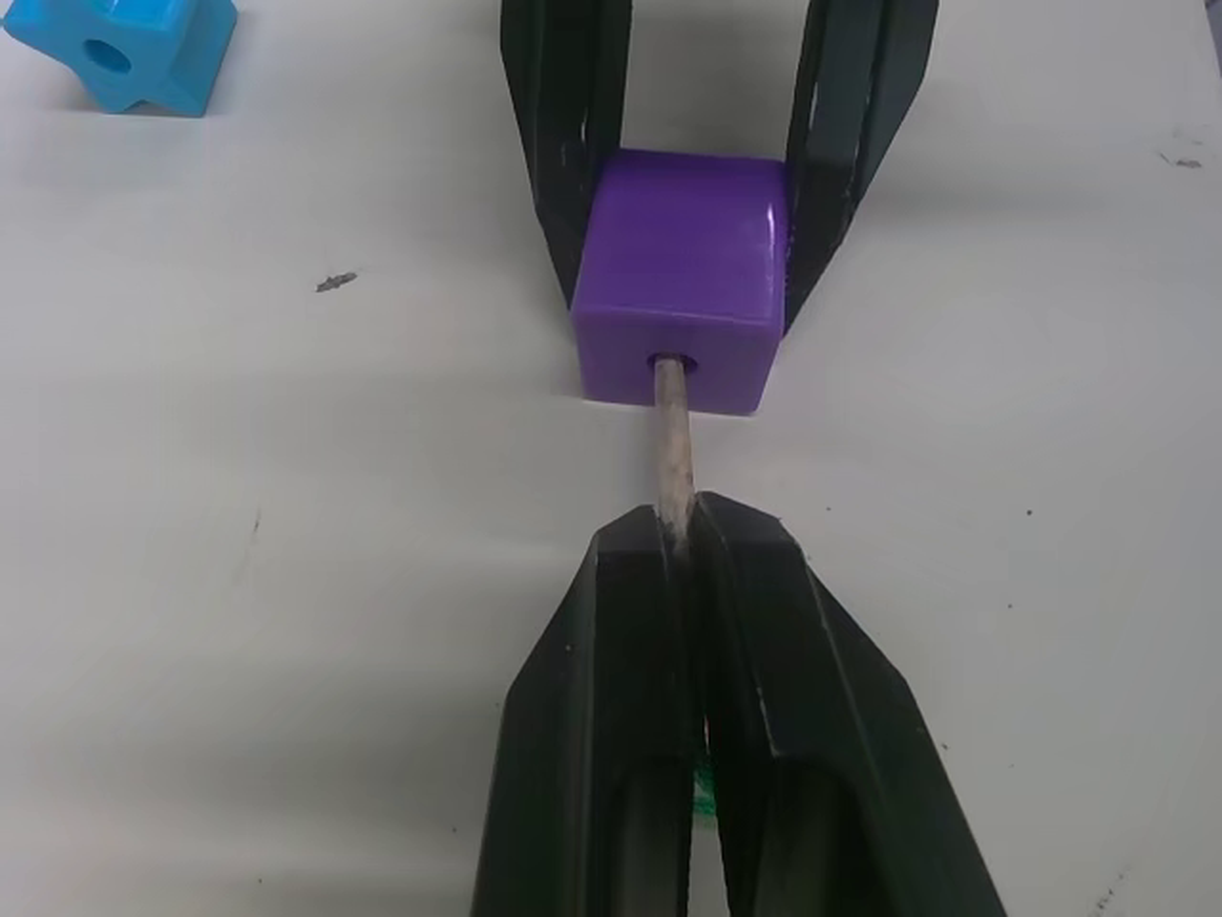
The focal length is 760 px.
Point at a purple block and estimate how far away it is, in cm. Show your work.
Position in the image: (684, 277)
Edge pixels: (579, 273), (783, 290)
Size in pixels = √((783 - 579)² + (290 - 273)²) = 205 px
Real size ≈ 2.8 cm
Depth = focal length × real size / size in pixels = 760 × 2.8 / 205 = 10.4 cm
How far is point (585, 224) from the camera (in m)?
0.110
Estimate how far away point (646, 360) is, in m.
0.111
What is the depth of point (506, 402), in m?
0.126
